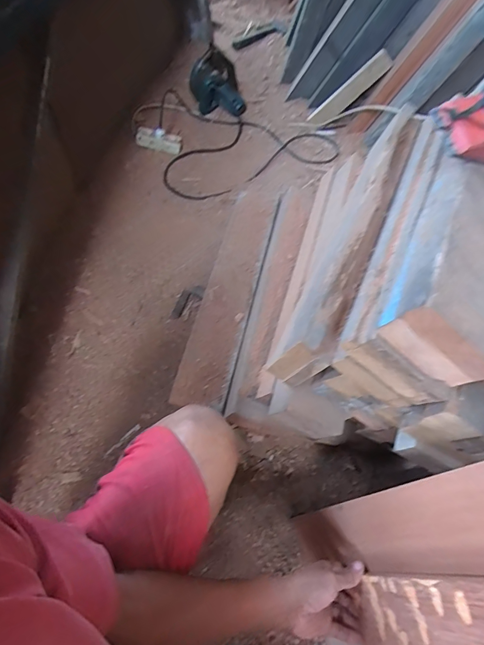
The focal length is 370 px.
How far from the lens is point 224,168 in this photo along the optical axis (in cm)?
136.8

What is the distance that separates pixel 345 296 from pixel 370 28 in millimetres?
1286

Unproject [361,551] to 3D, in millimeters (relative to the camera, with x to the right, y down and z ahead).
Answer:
(179, 344, 544)

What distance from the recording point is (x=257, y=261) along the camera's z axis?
38.09 inches

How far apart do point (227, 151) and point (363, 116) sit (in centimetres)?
53.5

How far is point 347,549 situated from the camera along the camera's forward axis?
1.898 ft

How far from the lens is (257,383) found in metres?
0.75

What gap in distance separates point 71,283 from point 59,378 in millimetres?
305

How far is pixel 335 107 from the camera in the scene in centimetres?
143.9

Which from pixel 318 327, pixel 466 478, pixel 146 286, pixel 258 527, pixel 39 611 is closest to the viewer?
pixel 39 611

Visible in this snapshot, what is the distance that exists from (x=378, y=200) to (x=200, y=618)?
669mm

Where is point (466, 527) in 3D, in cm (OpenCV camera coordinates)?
(23.4, 21.3, 37.4)

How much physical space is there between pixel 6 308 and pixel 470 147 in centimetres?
83.3

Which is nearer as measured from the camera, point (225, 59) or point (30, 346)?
point (30, 346)

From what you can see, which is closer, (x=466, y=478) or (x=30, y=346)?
(x=466, y=478)

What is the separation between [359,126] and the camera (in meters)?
1.42

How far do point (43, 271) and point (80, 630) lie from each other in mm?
930

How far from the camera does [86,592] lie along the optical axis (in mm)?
312

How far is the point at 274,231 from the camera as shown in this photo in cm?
101.3

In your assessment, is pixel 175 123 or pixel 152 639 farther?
pixel 175 123

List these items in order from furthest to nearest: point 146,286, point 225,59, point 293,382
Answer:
point 225,59 → point 146,286 → point 293,382

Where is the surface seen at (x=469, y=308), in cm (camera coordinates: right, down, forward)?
(23.1, -1.4, 36.8)

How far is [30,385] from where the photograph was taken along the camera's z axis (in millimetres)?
865
